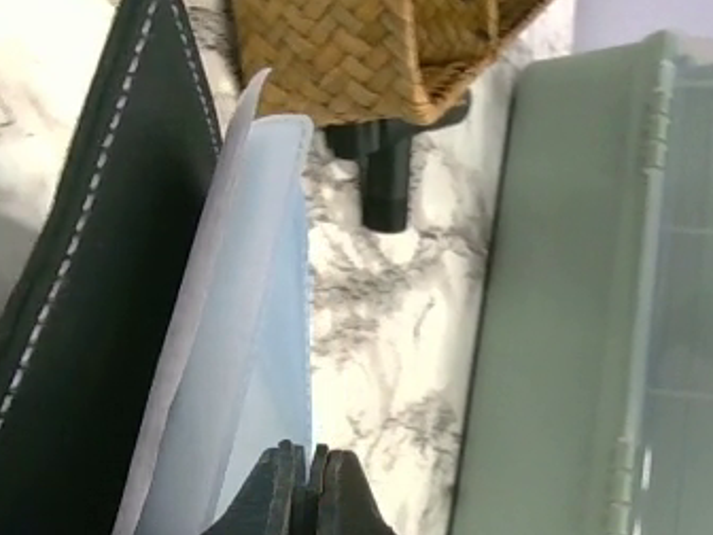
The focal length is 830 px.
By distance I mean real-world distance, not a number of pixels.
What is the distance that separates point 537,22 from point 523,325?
0.971 ft

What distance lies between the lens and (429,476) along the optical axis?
1.639 feet

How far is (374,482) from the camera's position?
41.4 centimetres

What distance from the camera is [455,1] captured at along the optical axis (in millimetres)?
341

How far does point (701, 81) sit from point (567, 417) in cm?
25.5

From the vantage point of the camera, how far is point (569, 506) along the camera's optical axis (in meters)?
0.503

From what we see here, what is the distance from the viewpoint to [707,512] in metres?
0.483

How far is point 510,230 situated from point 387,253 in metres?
0.212

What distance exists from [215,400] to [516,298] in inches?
18.55

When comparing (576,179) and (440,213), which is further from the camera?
(576,179)

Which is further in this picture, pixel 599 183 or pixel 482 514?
pixel 599 183

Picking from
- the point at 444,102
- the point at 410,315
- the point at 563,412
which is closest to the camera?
the point at 444,102

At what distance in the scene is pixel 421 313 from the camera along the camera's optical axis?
473 millimetres

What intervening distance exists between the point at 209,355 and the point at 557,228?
19.05 inches

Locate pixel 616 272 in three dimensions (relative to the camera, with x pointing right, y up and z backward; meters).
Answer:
(0.169, -0.004, -0.547)

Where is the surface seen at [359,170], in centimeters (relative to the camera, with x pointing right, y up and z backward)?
(0.1, 4.2, -38.0)

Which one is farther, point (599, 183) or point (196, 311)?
point (599, 183)

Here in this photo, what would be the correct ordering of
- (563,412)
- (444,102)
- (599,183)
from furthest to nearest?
(599,183)
(563,412)
(444,102)

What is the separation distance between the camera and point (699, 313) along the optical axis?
528mm

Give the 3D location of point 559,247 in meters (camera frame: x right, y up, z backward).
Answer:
(0.139, 0.013, -0.579)

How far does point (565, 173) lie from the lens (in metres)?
0.599

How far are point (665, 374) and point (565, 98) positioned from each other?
220mm

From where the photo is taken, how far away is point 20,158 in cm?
19.5
